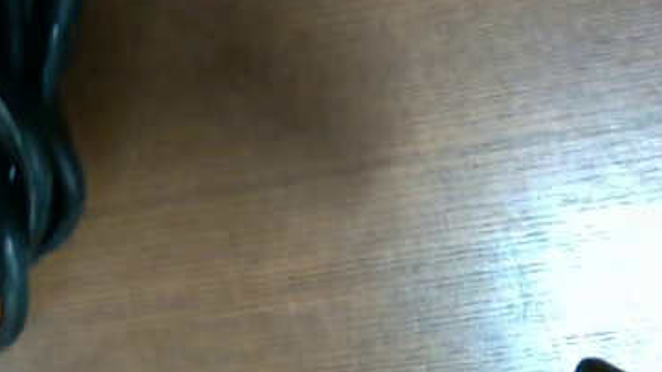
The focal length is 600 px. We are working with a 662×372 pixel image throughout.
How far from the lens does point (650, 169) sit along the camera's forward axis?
0.140m

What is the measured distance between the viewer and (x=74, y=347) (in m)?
0.148

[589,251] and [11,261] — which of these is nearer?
[11,261]

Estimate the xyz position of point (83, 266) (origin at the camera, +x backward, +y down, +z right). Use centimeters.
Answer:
(-14.1, 2.0, -6.0)

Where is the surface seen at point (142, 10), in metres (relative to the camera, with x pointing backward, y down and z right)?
(-0.122, -0.037, -0.040)

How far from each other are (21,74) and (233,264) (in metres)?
0.063

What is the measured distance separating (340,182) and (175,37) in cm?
4.9

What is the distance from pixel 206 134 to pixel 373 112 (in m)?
0.037

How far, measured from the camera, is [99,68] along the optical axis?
0.412 ft

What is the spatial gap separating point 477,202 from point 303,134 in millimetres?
43

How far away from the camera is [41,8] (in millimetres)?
108

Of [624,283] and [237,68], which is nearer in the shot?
[237,68]

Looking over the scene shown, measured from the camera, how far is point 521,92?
133 mm

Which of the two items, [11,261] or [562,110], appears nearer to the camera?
[11,261]

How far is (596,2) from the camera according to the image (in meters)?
0.127

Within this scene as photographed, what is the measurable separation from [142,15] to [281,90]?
3.4cm

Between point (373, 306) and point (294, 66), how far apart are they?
0.061 meters

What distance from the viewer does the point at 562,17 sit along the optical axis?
128 mm

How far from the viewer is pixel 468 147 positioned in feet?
0.446

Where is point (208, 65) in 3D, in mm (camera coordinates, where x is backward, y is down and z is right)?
(-127, -26, -27)

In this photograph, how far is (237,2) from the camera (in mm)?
123

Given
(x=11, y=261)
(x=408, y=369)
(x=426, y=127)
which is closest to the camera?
(x=11, y=261)

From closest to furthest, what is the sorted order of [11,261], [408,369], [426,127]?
[11,261], [426,127], [408,369]
